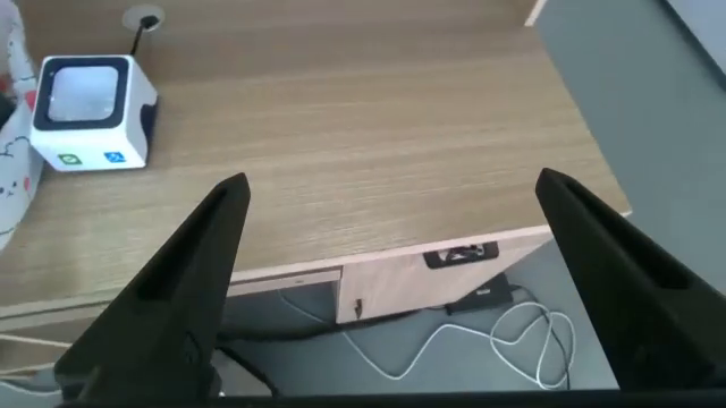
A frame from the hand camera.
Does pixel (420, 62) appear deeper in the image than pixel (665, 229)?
No.
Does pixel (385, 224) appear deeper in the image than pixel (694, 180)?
No.
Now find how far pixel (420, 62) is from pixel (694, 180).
1.419m.
